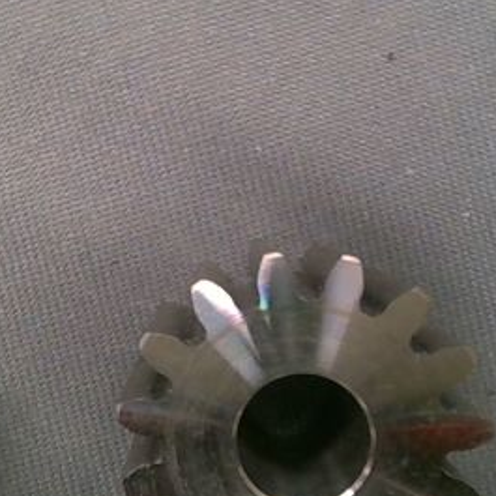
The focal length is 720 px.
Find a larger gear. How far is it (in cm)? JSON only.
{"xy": [360, 423], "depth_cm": 8.2}
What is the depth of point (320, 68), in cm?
10.4
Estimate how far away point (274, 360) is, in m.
0.079
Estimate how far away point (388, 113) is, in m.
0.104
